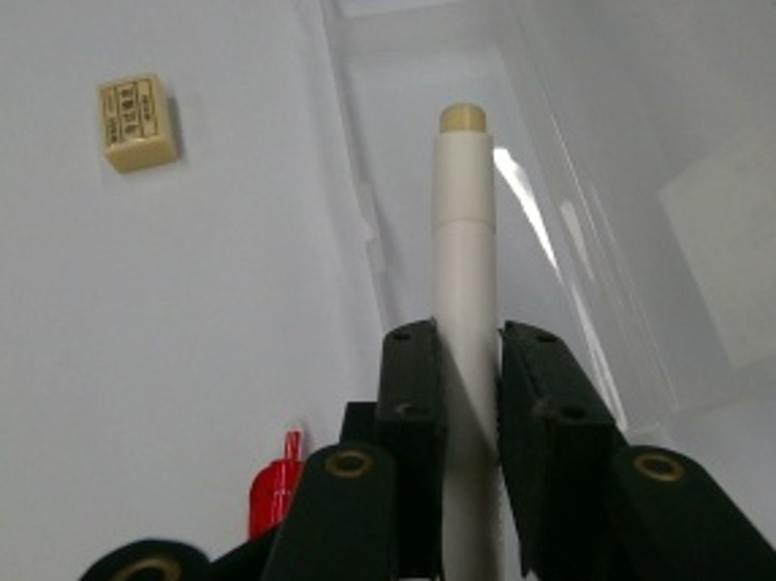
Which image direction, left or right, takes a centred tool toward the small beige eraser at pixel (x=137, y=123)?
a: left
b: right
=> a: left
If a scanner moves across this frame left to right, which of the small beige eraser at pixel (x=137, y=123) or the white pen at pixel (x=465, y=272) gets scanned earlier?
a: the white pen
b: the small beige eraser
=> b: the small beige eraser
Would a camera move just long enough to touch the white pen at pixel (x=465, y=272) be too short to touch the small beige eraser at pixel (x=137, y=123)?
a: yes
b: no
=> a: yes
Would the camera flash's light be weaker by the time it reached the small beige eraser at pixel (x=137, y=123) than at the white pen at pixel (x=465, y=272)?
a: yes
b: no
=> a: yes
